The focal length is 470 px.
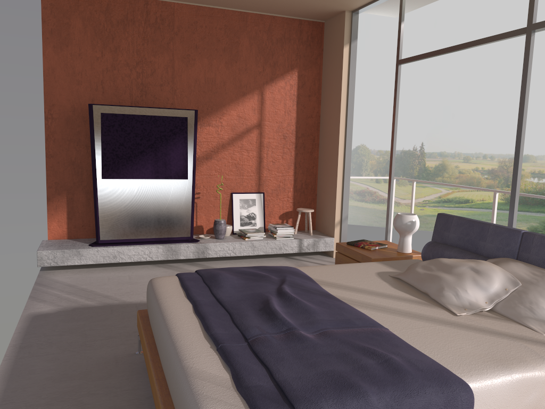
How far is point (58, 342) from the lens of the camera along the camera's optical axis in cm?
342

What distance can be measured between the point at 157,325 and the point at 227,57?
4339mm

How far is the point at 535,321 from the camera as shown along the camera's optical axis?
2479mm

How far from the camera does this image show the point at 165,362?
7.23ft

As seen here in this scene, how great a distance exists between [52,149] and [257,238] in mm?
2633

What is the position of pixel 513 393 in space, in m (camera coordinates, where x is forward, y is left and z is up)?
(1.96, -1.00, -0.78)

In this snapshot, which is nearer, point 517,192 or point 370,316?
point 370,316

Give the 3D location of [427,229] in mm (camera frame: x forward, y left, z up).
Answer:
(22134, -7276, -1161)

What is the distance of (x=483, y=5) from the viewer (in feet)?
66.8

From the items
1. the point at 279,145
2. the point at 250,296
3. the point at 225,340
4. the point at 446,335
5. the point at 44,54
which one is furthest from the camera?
the point at 279,145

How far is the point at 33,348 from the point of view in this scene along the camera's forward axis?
332 centimetres

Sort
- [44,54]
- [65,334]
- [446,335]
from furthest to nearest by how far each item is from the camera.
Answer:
[44,54], [65,334], [446,335]

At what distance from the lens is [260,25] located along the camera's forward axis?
20.1 feet

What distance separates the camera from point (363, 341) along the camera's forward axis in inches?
85.0

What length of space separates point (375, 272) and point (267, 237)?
279 cm

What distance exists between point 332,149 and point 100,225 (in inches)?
120

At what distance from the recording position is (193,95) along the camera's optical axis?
5.94 metres

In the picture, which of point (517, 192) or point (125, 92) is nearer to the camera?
point (517, 192)

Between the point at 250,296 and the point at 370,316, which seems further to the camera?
the point at 250,296

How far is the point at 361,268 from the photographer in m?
3.55

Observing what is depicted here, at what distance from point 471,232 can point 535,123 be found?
19685 millimetres

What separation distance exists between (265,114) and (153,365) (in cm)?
438

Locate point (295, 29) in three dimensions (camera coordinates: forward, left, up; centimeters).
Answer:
(630, -31, 233)
